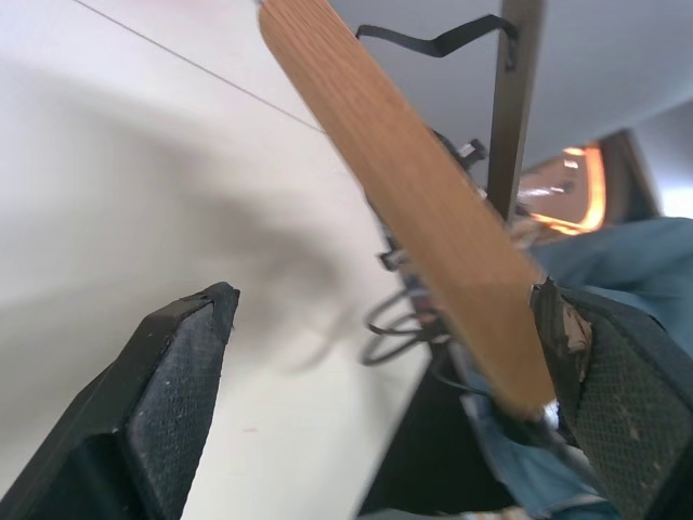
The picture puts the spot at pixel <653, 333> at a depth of seven centimetres.
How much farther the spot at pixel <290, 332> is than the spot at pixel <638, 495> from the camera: twenty-six centimetres.
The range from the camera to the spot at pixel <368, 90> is fourteen centimetres.
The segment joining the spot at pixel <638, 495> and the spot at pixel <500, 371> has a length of four centimetres.
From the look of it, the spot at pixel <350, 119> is thirteen centimetres from the camera.
